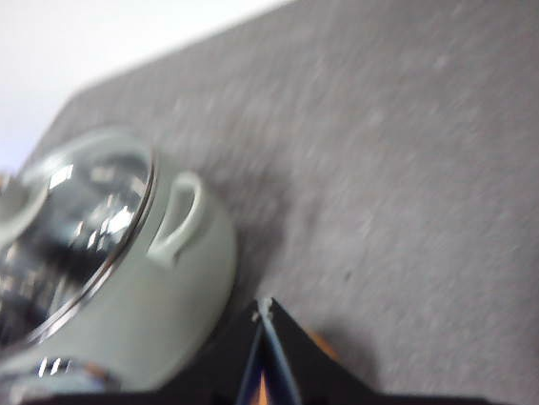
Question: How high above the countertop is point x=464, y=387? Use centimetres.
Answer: It's 0.0 centimeters up.

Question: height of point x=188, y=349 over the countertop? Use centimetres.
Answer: It's 3.3 centimeters up.

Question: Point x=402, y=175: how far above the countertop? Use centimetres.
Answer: It's 0.0 centimeters up.

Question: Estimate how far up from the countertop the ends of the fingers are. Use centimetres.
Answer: The tips are 19.5 centimeters up.

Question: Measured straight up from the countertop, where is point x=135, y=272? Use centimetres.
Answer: Its height is 12.0 centimeters.

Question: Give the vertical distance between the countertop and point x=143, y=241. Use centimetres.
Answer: It's 12.8 centimeters up.

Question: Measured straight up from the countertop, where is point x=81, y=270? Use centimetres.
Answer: Its height is 6.3 centimeters.

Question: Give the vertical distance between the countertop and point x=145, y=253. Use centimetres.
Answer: It's 12.2 centimeters up.

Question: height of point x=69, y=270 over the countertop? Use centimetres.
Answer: It's 6.9 centimeters up.

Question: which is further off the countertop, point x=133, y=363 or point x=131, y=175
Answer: Point x=131, y=175 is higher.

